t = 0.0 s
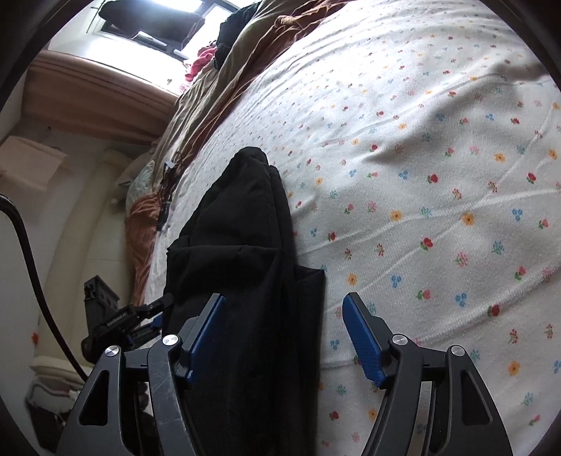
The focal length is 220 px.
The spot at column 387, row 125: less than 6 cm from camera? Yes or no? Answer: no
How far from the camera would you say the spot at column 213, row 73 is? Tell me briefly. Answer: That's 91.9 cm.
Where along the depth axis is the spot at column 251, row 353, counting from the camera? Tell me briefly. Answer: Estimated at 12.2 cm.
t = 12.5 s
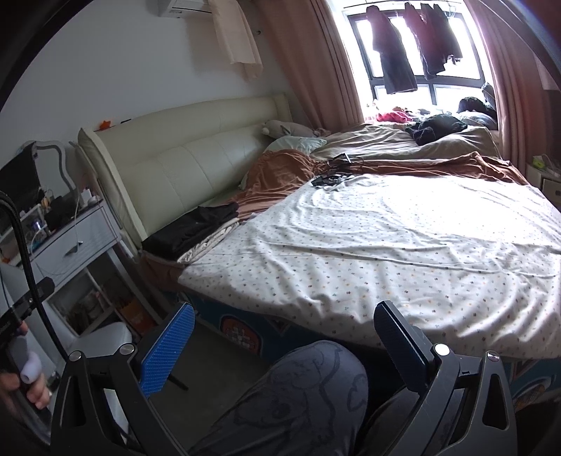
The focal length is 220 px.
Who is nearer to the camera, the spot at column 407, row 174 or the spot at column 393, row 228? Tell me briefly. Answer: Should be the spot at column 393, row 228.
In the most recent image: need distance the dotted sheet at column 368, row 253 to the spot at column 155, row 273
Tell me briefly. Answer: I get 77.7 cm.
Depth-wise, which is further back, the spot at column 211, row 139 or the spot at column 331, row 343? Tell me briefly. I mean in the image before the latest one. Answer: The spot at column 211, row 139 is the farther one.
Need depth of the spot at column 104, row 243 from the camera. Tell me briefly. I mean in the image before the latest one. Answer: 102.1 cm.
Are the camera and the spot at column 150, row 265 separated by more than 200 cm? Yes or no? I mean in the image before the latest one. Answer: no
